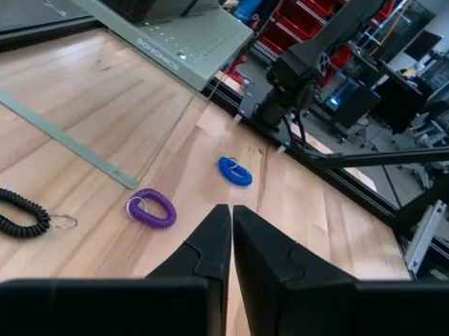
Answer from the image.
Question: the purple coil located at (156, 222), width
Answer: 5.2 centimetres

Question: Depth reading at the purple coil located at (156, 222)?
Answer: 31.9 centimetres

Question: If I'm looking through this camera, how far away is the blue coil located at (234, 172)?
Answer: 46.7 centimetres

